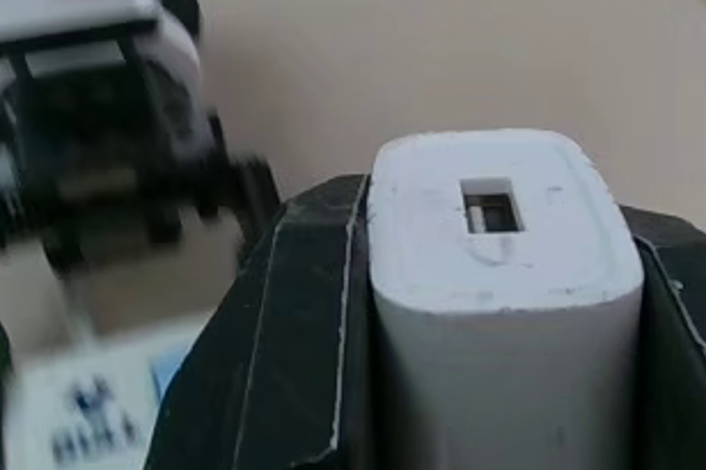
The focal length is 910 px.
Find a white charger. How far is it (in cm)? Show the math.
Position in the image: (503, 260)
Endpoints: (386, 395), (631, 391)
Apparent size = sqrt((631 - 386)^2 + (395 - 391)^2) = 245 px
Physical size ≈ 2.0 cm
Depth = focal length * physical size / apparent size = 910 * 2.0 / 245 = 7.4 cm
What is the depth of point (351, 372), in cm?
6.2
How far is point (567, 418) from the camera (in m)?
0.071
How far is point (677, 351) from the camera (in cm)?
6.7
